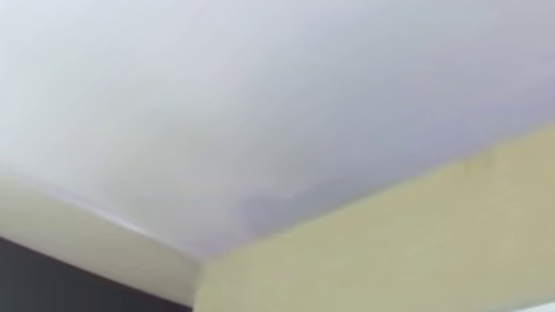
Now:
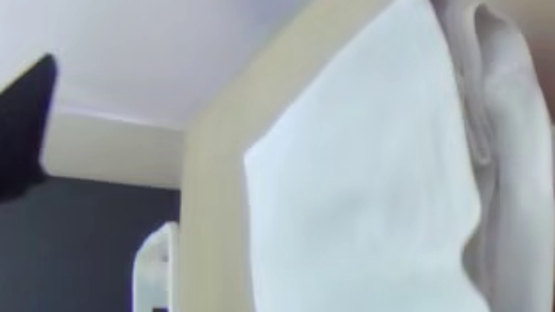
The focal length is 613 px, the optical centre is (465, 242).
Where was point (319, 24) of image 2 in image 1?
[366, 226]
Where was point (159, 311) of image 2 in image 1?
out of view
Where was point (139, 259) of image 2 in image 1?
out of view
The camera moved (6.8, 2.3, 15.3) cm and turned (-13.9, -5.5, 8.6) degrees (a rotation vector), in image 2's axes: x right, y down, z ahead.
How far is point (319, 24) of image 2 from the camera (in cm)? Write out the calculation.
Same point in image 1: (366, 226)
Lens distortion: too large to triangulate
Depth ≈ 49.5 cm
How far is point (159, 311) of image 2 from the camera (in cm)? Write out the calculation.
Same point in image 1: out of view, so can't triangulate
Depth ≈ 110.4 cm
